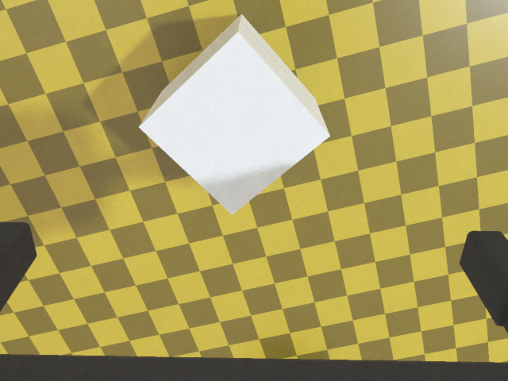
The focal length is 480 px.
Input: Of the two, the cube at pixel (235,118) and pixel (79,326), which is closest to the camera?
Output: It looks like the cube at pixel (235,118) is nearer.
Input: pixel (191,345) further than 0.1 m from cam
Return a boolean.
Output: True
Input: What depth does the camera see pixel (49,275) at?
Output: I'd estimate 24.8 cm.
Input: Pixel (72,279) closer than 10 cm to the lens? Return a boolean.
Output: False
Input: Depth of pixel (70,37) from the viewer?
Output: About 19.5 cm from the camera.
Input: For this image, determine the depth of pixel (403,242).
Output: It's 23.9 cm away.
